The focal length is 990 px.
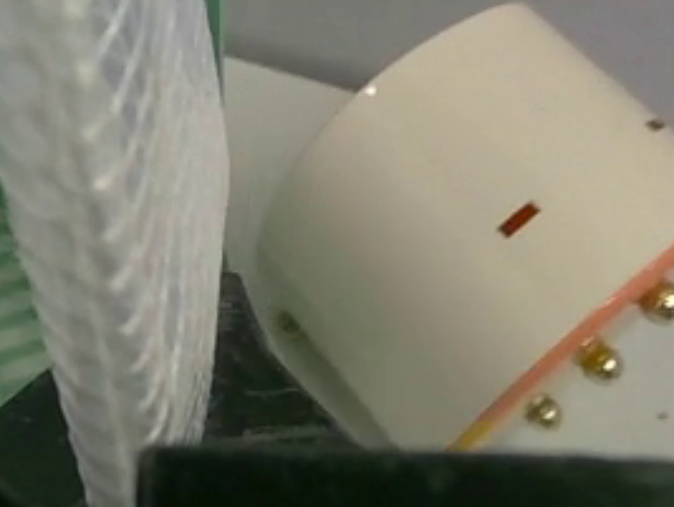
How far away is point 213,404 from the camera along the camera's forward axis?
0.310 ft

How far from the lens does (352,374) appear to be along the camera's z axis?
0.575m

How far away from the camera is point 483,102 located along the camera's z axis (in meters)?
0.519

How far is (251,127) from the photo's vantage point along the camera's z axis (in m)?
0.786

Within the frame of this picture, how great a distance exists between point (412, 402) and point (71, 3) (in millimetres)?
488

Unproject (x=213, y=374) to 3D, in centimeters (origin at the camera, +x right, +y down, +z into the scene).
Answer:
(-1.3, 1.2, 10.1)

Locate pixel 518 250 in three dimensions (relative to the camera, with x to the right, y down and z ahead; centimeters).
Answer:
(8.6, -0.2, 49.2)

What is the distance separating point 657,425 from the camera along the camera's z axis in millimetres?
744

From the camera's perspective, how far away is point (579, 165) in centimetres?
50.7

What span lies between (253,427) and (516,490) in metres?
0.054

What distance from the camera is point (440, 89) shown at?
0.521 m

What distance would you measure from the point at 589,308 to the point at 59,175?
0.438 meters

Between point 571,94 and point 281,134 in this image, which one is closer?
point 571,94

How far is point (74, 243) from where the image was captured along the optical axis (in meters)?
0.067

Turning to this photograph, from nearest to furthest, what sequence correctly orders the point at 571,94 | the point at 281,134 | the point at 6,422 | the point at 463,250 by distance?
1. the point at 6,422
2. the point at 463,250
3. the point at 571,94
4. the point at 281,134

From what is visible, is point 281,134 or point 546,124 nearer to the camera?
point 546,124

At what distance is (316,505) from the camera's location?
0.034 meters

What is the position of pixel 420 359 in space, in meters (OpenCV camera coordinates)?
(0.041, 0.053, 0.518)

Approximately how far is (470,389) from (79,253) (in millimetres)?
447

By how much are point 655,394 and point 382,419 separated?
27.6cm

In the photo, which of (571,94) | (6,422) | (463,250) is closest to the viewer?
(6,422)

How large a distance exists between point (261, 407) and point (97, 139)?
0.036 m
